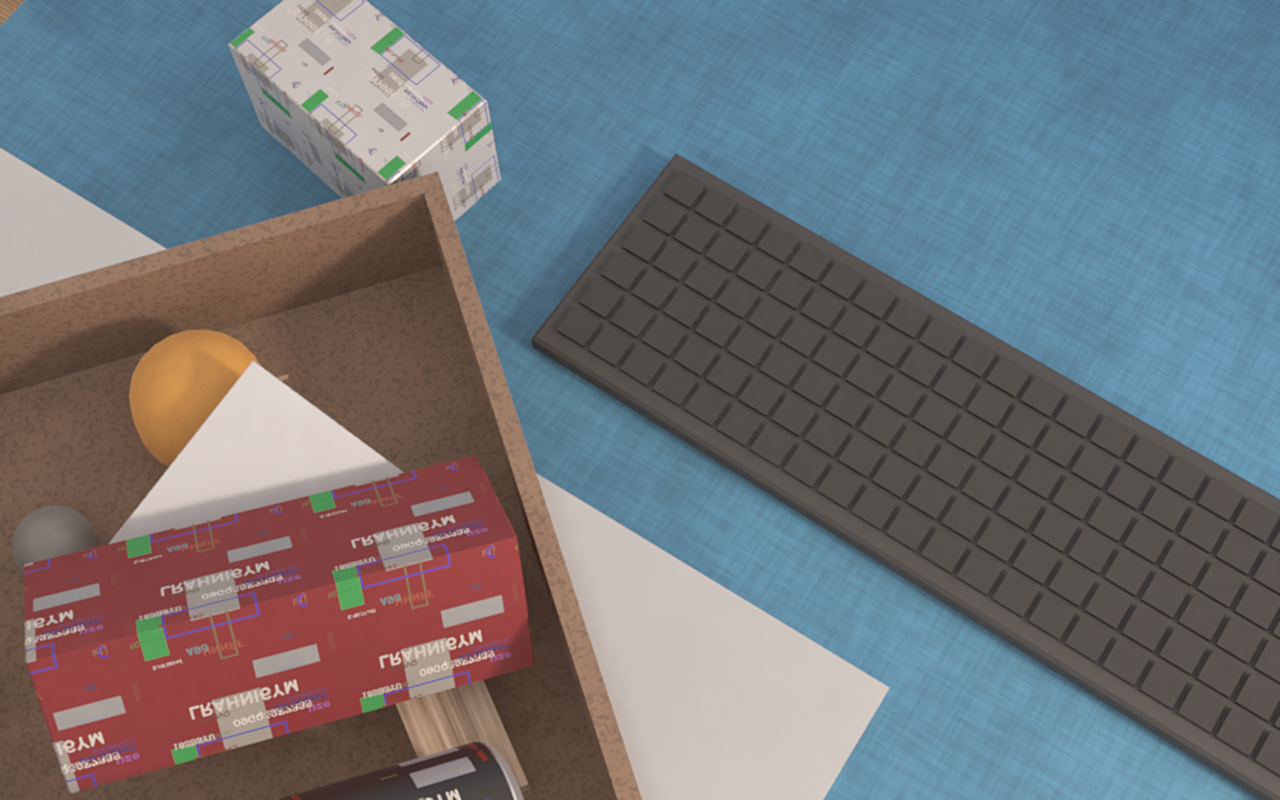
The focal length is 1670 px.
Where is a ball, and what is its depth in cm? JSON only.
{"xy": [51, 535], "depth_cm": 76.3}
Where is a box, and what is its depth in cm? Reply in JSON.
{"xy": [365, 101], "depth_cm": 81.3}
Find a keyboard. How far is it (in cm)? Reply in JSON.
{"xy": [945, 460], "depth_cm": 79.7}
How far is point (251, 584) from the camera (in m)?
0.681
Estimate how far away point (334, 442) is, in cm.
75.5
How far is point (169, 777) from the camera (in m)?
0.754
